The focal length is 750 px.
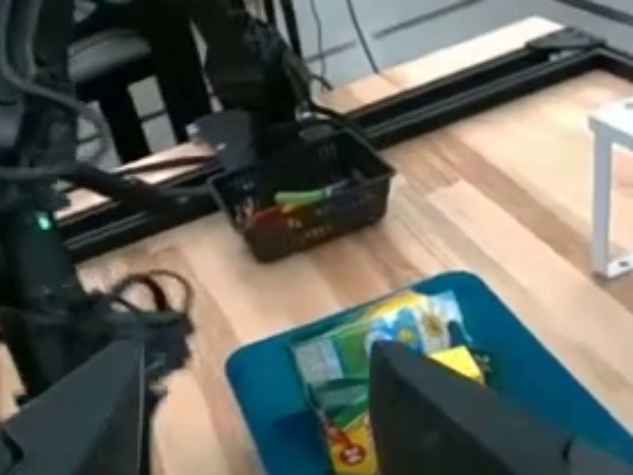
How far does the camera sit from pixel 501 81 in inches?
35.02

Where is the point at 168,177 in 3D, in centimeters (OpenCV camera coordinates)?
(-17.1, -6.9, 84.5)

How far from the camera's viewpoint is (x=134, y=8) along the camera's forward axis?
3.722ft

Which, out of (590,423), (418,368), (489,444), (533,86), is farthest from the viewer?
(533,86)

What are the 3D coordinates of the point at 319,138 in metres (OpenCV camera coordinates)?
(0.000, -0.101, 0.779)

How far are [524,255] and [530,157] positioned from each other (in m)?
0.16

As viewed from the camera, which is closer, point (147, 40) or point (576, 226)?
point (576, 226)

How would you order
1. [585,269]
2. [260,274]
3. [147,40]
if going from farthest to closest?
1. [147,40]
2. [260,274]
3. [585,269]

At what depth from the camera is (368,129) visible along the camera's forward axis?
0.85 m

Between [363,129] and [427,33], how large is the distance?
104.67 inches

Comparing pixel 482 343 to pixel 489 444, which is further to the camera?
pixel 482 343

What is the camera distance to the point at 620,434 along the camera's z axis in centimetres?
42.0

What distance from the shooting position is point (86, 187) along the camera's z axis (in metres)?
0.73

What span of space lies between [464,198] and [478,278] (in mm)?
218

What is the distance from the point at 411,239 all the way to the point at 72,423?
0.64m

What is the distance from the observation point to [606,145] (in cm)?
55.2

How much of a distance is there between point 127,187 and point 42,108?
1.119ft

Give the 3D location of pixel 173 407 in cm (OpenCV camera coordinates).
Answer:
(-11.3, 13.3, 57.4)

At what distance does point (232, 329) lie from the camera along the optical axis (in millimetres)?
640

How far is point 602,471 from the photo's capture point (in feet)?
0.23

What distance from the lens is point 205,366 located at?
60.8cm

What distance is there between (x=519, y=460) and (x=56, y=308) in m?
0.38

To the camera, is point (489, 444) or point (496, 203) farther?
point (496, 203)
